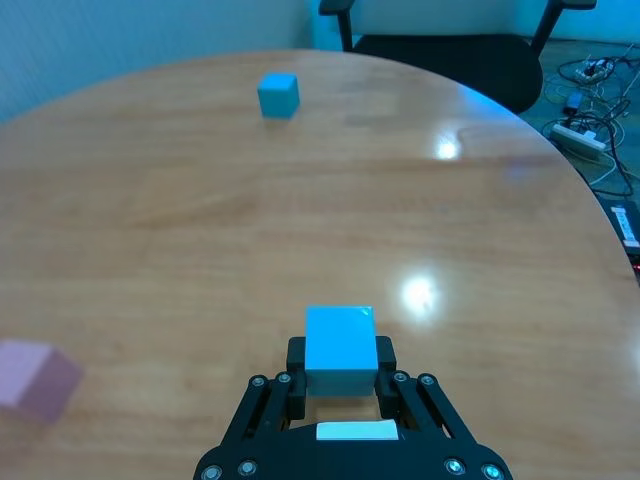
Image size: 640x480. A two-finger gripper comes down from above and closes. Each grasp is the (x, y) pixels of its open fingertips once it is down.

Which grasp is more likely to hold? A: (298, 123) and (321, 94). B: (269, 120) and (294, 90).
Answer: B

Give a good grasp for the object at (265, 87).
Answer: [[255, 103], [307, 105]]

